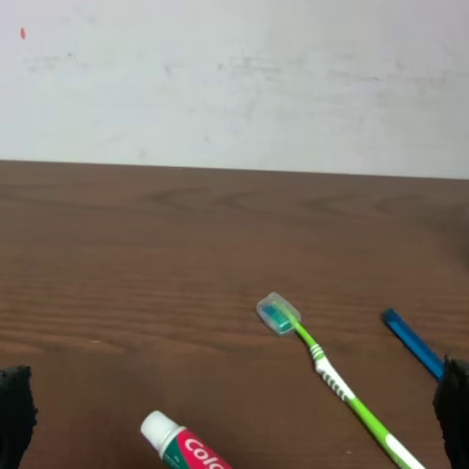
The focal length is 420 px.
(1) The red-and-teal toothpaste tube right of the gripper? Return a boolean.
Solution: False
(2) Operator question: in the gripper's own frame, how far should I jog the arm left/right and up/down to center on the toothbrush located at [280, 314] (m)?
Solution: Shift 0.044 m to the right and 0.139 m down.
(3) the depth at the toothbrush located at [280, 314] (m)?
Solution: Maybe 0.348 m.
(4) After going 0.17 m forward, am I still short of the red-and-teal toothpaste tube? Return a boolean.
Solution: False
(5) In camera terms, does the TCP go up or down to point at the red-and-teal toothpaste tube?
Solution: The answer is down.
